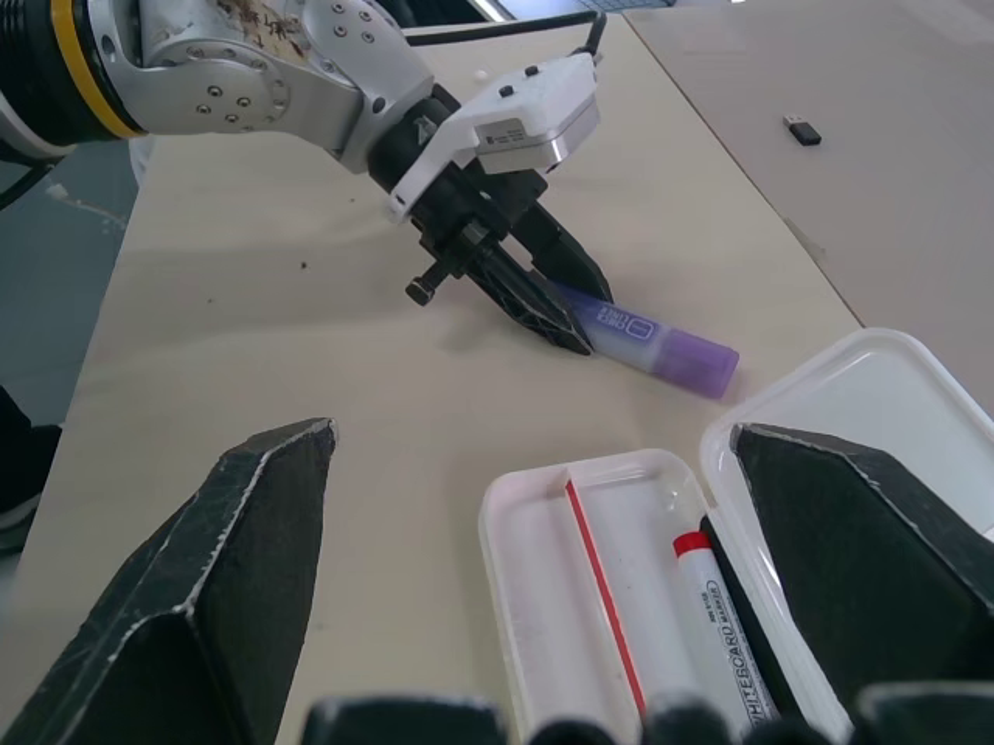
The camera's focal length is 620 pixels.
Which side edge, left or right, could the black strip reach only after the longer sideways trip?
=> Right.
If the black strip were pushed directly toward the centre of the photo, which way would it move in the image, left or right?
=> Right.
